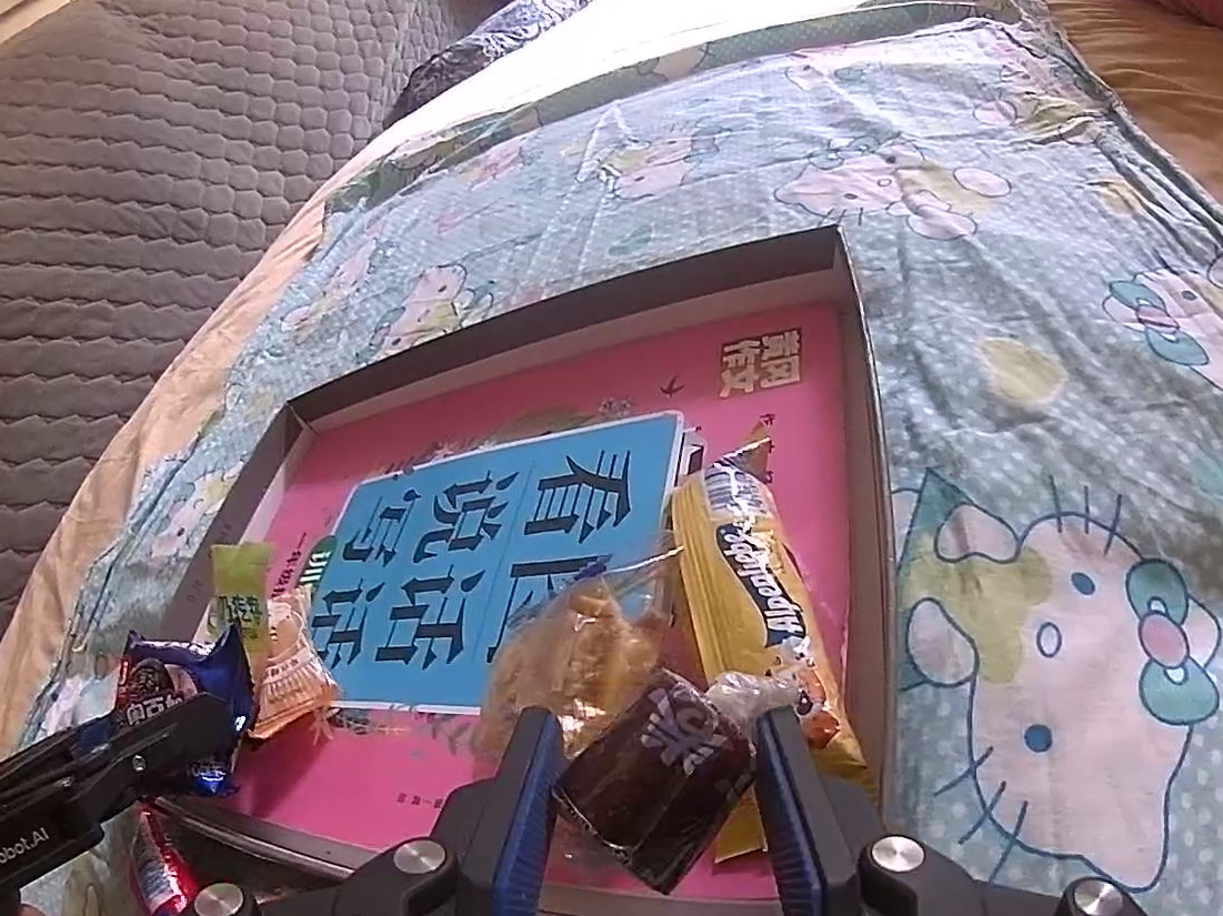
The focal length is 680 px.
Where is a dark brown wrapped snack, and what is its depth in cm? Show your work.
Location: (669, 773)
Edge pixels: (603, 847), (720, 711)
Apparent size = √((720 - 603)² + (847 - 711)²) = 179 px
Actual size ≈ 2.8 cm
Depth = focal length × actual size / apparent size = 680 × 2.8 / 179 = 10.6 cm
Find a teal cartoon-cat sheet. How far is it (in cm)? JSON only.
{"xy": [1113, 463], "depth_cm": 16.4}
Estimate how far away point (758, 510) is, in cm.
17.0
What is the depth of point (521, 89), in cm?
67.2
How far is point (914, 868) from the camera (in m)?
0.073
